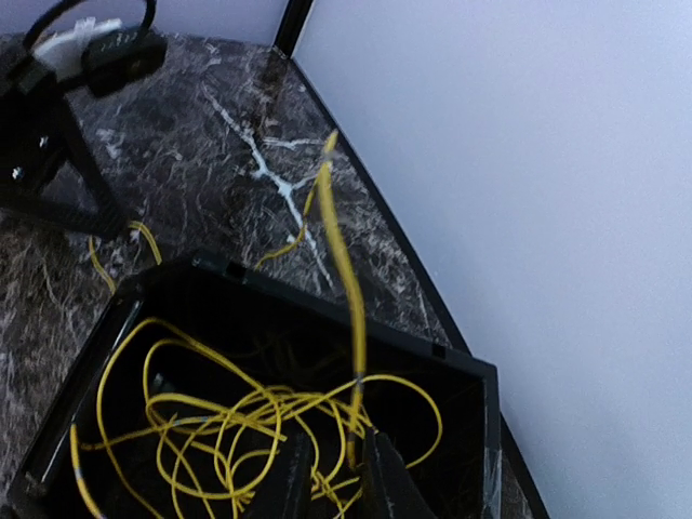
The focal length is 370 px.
Question: Determine the distance from the spot at pixel <399, 239> to the spot at pixel <251, 251>. Use m. Just the number.
Answer: 0.148

Question: Please verify whether the lens is less than 0.61 meters from the spot at pixel <251, 251>.
Answer: yep

Question: As seen in the photo, which lies farther from the camera: the spot at pixel <638, 241> or the spot at pixel <133, 332>?
Answer: spot at pixel <638, 241>

Question: farther from camera: the spot at pixel <228, 389> than the spot at pixel <399, 239>?
Answer: nope

Question: Tell me the distance from the camera to the spot at pixel <221, 194>. Use m. Just the number.
Answer: 0.270

Question: Compute the depth of the spot at pixel <506, 180> in camera coordinates. Use m. Just the number.
Answer: 0.255

Question: Work out how far the spot at pixel <228, 389> is from the spot at pixel <221, 194>. Use m. Just the number.
Answer: 0.153

